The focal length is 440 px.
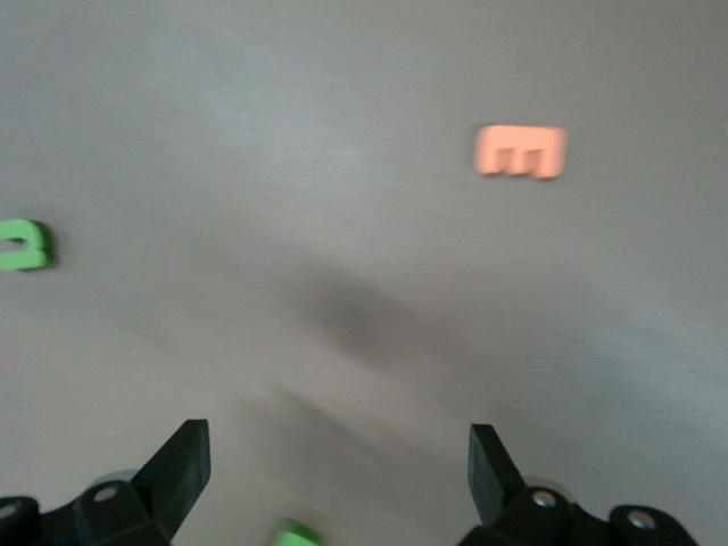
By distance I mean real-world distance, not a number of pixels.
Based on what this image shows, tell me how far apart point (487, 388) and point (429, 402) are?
2.8 centimetres

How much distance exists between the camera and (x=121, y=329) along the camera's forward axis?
22.0 centimetres

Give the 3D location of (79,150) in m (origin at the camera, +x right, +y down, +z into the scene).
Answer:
(-0.140, -0.062, 0.212)

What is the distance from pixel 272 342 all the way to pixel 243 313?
0.020 metres

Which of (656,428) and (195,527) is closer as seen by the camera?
(656,428)

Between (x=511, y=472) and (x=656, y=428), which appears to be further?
(x=656, y=428)

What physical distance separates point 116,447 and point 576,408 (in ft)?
0.757

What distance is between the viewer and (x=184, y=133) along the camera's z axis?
0.207 metres

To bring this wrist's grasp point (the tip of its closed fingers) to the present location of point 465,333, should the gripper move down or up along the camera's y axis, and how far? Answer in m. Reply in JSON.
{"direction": "up", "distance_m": 0.036}

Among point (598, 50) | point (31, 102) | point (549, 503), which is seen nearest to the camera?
point (549, 503)

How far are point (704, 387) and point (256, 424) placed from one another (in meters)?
0.212

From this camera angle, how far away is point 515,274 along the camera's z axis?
201mm

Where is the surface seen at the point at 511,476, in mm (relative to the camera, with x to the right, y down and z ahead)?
(38, 53, 117)

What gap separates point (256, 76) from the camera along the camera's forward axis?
20.1cm

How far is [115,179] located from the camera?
0.212m

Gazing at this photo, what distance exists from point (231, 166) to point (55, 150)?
89 mm

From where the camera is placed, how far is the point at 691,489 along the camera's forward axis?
0.205 m

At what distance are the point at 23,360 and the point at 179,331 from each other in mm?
87

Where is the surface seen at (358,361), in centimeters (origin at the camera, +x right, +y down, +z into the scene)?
(-0.4, 4.0, 21.1)

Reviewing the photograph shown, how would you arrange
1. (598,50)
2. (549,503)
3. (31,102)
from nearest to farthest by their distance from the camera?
(549,503), (598,50), (31,102)

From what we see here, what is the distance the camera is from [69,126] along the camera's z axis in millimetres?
211

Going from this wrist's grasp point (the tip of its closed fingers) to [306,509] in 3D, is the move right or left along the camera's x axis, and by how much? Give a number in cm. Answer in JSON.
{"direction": "left", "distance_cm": 2.0}

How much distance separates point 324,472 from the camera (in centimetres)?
21.9

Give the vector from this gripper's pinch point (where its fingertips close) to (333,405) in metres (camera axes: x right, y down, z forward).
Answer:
(-0.006, 0.000, 0.050)

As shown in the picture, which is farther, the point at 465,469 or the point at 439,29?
the point at 465,469

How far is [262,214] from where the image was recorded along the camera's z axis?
208mm

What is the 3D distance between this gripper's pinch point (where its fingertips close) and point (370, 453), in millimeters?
58
